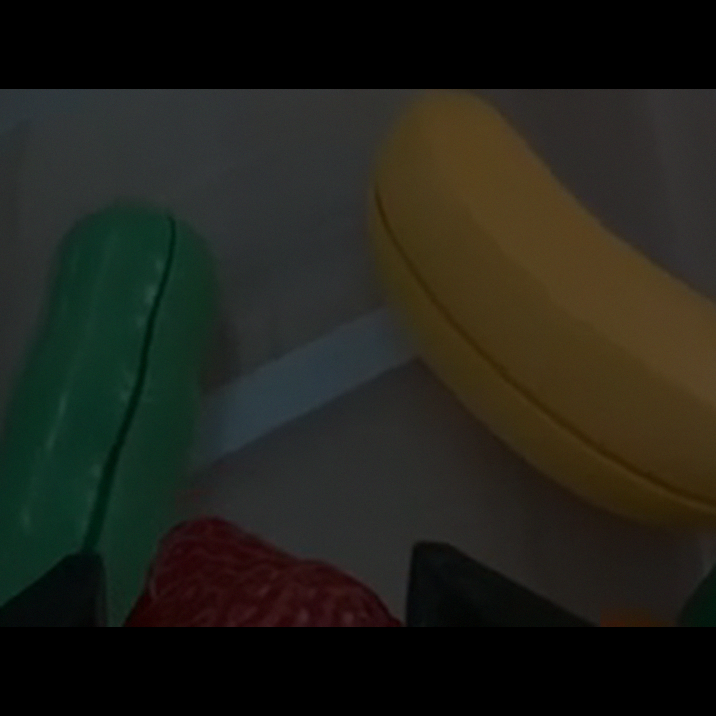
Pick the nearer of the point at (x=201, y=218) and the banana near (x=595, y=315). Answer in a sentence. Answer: The closer one is the banana near (x=595, y=315).
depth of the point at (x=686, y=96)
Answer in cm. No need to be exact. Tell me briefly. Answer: Maybe 23 cm.
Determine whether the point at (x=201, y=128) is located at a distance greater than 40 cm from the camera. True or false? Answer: false
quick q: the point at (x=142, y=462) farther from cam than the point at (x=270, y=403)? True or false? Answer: false
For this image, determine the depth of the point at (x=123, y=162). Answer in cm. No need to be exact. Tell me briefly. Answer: Somewhere near 22 cm.
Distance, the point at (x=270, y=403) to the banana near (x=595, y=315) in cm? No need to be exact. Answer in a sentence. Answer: They're about 6 cm apart.
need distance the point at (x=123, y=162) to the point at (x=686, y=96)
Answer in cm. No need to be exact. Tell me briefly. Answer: Roughly 12 cm.
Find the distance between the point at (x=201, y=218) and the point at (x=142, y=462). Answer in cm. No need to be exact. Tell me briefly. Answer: About 7 cm.
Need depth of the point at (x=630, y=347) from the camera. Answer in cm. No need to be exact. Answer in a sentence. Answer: It's roughly 16 cm from the lens.
